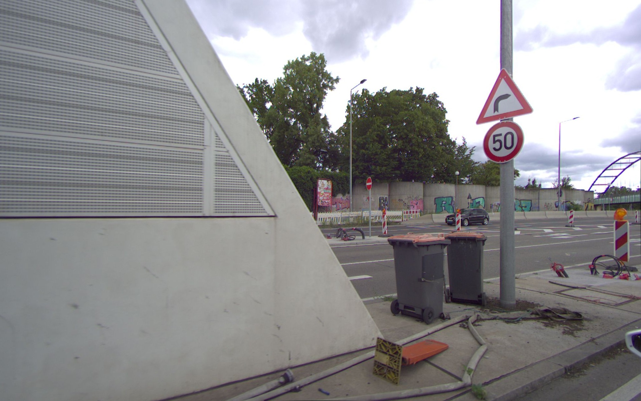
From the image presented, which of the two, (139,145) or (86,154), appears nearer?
(86,154)

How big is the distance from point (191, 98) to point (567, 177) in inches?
2347

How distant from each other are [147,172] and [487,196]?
4669 cm

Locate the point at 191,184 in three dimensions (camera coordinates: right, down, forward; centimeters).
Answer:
(-101, -14, 253)

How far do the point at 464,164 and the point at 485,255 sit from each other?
37.3 meters

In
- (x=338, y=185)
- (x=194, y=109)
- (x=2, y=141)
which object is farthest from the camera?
(x=338, y=185)

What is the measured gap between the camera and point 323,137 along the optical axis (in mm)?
39527

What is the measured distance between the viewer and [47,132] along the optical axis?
6.91ft

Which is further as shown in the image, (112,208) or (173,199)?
(173,199)

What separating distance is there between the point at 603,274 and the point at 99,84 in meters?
9.30

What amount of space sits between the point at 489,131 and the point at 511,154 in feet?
1.58

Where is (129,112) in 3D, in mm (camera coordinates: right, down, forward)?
(-1354, -604, 2296)

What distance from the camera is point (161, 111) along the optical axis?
240cm

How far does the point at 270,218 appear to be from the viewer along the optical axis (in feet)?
9.30

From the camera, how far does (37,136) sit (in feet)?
6.85

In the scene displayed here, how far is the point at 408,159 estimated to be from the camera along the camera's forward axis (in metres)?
36.3

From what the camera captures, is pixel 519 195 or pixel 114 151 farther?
pixel 519 195

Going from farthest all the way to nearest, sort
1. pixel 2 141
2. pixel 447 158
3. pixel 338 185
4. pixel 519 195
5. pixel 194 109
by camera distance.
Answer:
pixel 519 195 > pixel 447 158 > pixel 338 185 > pixel 194 109 > pixel 2 141

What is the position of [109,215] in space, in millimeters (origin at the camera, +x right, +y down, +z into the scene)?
(-1471, 80, 2263)

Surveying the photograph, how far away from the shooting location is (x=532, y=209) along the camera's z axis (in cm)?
3825

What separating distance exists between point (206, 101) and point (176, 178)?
0.62 meters

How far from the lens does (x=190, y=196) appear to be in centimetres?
252

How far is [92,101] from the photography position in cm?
221
